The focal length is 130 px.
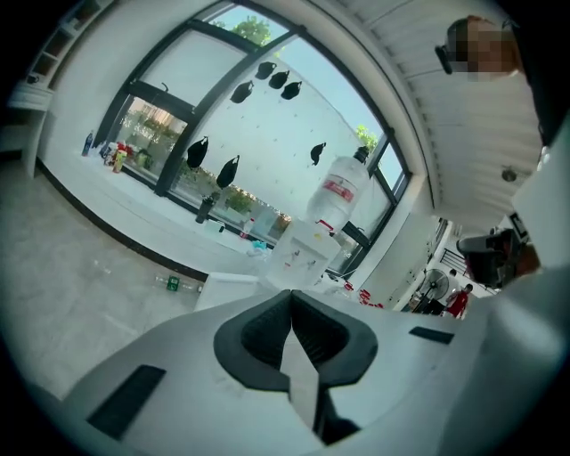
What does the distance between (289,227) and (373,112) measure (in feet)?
6.198

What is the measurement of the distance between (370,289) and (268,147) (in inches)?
85.08

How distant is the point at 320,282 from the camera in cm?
141.6

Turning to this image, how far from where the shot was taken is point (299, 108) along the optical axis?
1.009m

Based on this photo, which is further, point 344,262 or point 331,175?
point 344,262

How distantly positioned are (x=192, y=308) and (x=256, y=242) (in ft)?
2.334

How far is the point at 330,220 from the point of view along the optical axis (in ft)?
2.454

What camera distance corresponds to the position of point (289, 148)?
3.700 feet

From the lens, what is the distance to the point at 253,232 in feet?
4.287

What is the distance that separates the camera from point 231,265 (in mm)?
963

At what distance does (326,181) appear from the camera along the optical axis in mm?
759

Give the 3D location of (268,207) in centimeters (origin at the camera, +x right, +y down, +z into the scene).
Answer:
(-18.4, -19.2, 127.0)

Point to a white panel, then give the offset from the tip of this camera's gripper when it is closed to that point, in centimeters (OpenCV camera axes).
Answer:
(232,286), offset (-30.8, 27.1, 56.2)

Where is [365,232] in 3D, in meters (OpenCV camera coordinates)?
(1.169, 0.087, 1.862)

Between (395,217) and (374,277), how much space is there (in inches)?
39.14

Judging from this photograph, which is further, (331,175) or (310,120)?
(310,120)

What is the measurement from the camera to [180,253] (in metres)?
0.797

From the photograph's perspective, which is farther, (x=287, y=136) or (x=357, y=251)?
(x=357, y=251)
